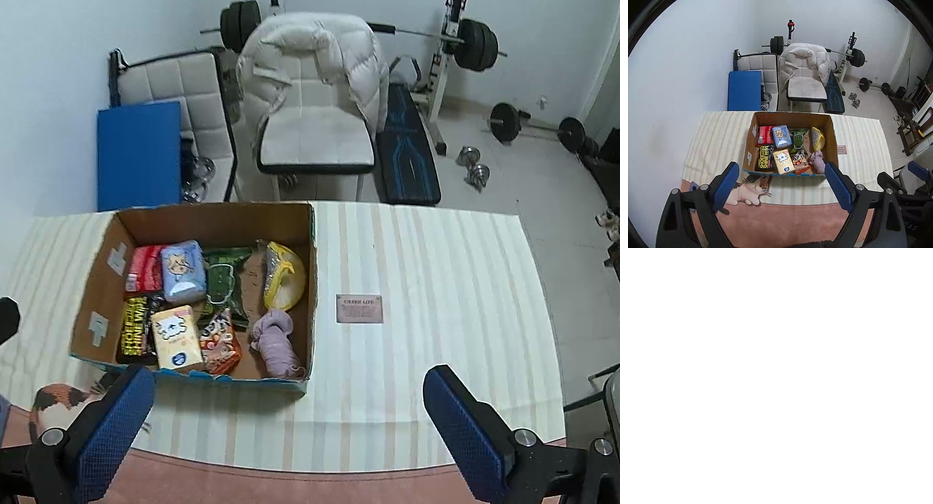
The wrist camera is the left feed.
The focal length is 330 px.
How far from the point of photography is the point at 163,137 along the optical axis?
0.919m

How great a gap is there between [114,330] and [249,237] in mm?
277

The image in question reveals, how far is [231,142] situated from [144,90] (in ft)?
1.247

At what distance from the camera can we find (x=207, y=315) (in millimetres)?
461

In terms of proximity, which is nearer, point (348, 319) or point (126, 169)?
point (348, 319)

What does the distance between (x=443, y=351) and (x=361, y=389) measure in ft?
0.469

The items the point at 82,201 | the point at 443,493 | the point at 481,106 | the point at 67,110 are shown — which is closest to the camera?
the point at 443,493

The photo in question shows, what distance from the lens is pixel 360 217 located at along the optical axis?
23.60 inches

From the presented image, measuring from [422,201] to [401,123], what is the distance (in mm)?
484

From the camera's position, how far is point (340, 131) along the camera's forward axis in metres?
1.224

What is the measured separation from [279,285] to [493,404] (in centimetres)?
38.5

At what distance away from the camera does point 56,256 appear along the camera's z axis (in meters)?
0.554

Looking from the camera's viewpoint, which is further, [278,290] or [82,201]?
[82,201]

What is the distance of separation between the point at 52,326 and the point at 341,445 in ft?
1.820

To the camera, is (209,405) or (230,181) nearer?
(209,405)

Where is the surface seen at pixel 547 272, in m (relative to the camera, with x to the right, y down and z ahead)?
(1.234, 0.081, 1.352)

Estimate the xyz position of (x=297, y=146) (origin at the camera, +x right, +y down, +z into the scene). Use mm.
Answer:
(-42, -393, 1169)

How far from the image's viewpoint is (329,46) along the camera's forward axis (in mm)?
1086

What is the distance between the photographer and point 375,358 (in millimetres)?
458

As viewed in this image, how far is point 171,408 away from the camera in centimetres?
40.6

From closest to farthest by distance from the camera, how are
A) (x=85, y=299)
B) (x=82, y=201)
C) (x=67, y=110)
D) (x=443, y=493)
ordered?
(x=443, y=493) < (x=85, y=299) < (x=67, y=110) < (x=82, y=201)

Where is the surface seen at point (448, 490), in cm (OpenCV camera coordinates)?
(20.6, 33.1, 33.9)

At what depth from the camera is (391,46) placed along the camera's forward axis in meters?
1.737
